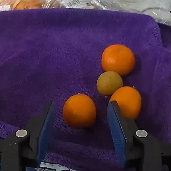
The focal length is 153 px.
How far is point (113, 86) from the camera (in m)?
0.15
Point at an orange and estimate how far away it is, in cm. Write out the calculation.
Pixel: (79, 110)
Endpoints: (62, 111), (96, 111)
Span in pixels = 96 - 62 = 34 px
Physical span ≈ 3.0 cm
Distance from the camera = focal length × physical span / span in pixels = 153 × 3.0 / 34 = 13.5 cm
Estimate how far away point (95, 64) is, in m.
0.19
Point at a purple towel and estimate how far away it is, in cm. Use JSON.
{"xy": [58, 45], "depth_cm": 22.7}
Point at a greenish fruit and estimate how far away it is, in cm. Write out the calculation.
Pixel: (109, 83)
Endpoints: (97, 91), (119, 74)
Span in pixels = √((119 - 97)² + (91 - 74)²) = 28 px
Physical span ≈ 2.8 cm
Distance from the camera = focal length × physical span / span in pixels = 153 × 2.8 / 28 = 15.3 cm
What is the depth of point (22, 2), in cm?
29.5
